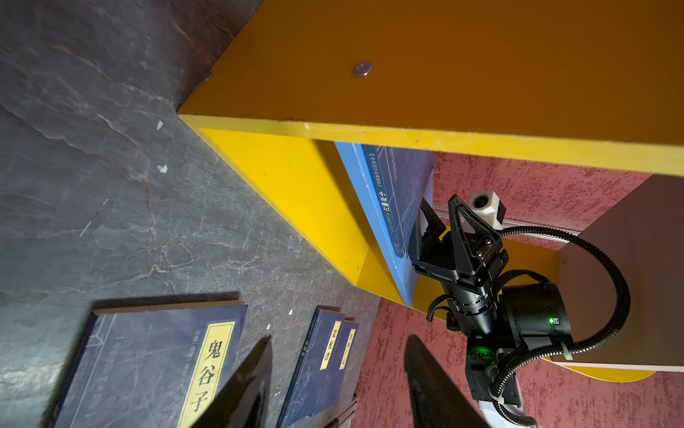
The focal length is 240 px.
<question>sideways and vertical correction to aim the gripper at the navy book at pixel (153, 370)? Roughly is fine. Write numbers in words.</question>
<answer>Fifteen centimetres to the left / ten centimetres down</answer>
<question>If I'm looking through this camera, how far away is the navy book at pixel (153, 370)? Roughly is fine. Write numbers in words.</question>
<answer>Nineteen centimetres</answer>
